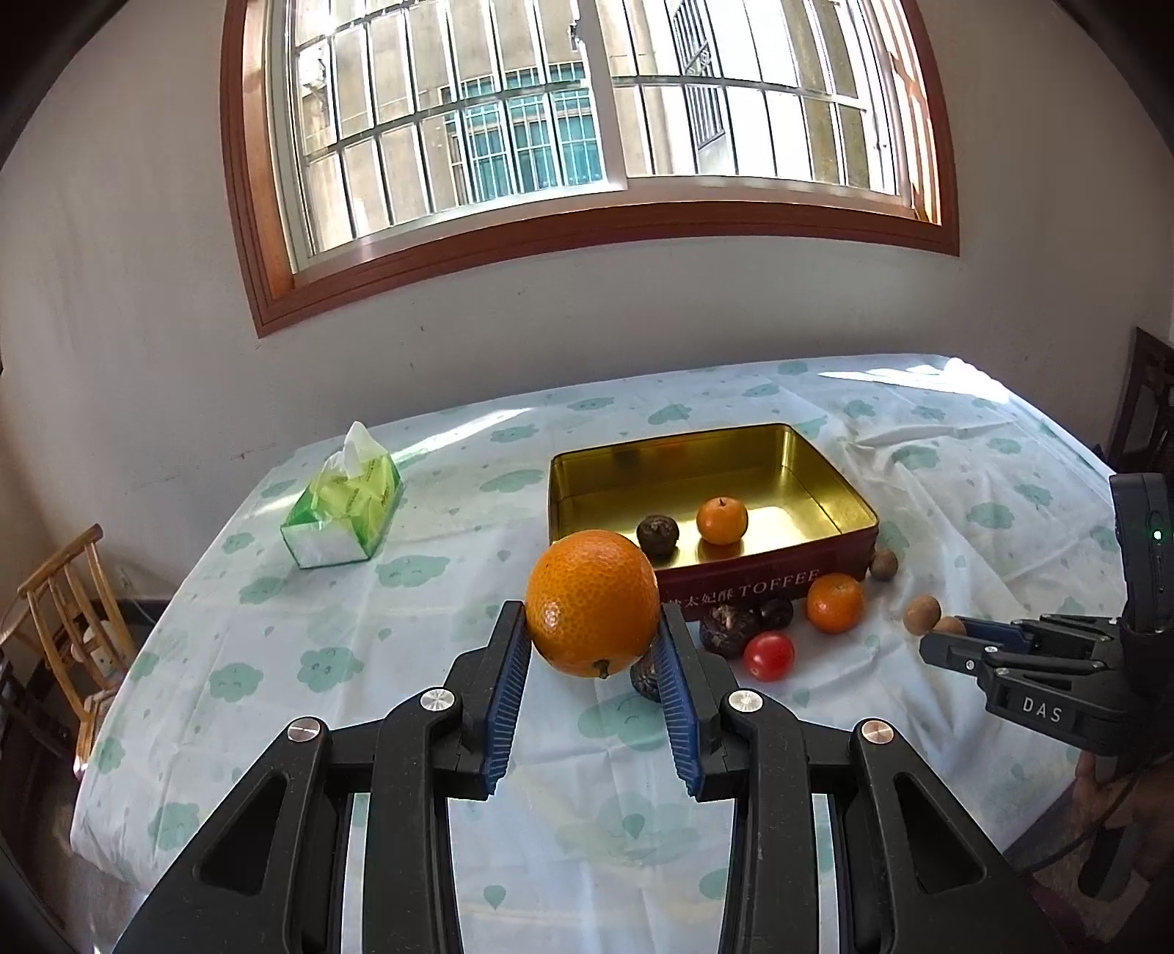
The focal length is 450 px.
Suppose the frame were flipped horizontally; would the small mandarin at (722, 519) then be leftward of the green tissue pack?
yes
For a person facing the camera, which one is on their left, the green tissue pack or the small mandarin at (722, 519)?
the small mandarin
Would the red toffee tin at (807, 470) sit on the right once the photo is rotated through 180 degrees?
no
